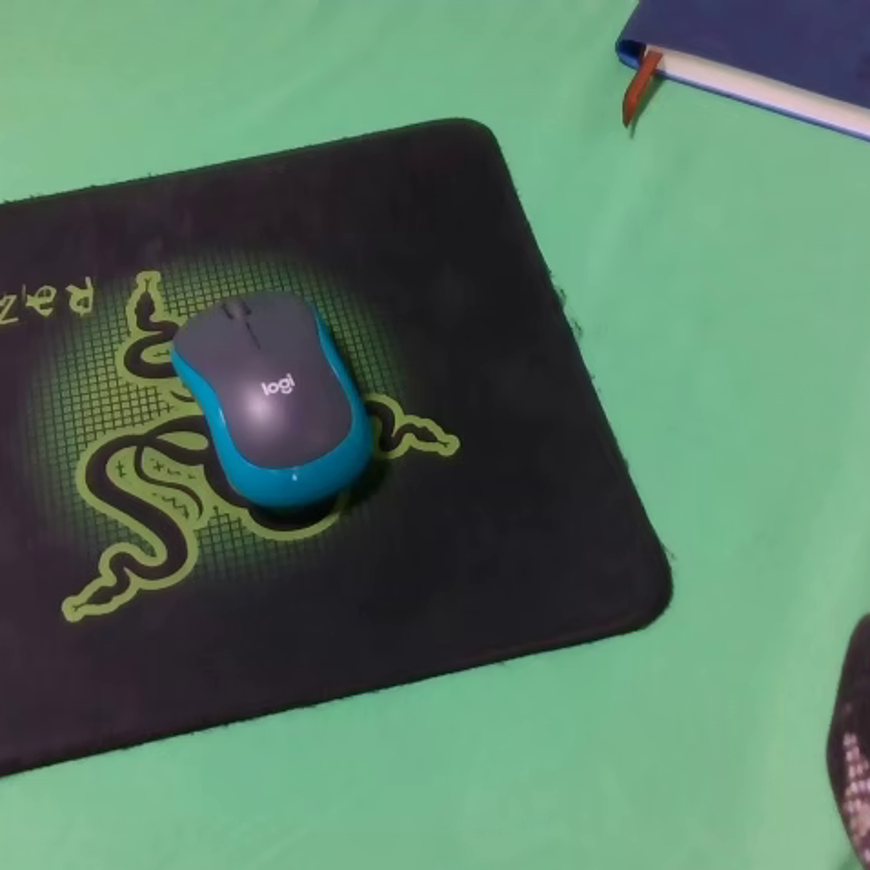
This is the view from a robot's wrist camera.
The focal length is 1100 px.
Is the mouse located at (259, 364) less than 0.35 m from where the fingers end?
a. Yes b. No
a
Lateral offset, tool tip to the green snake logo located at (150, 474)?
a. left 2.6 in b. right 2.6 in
a
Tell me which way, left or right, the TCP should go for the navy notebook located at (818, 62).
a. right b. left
a
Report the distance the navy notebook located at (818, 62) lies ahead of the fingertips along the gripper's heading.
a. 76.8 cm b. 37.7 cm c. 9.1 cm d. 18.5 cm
b
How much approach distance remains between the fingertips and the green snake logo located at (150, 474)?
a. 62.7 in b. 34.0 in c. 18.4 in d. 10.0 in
d
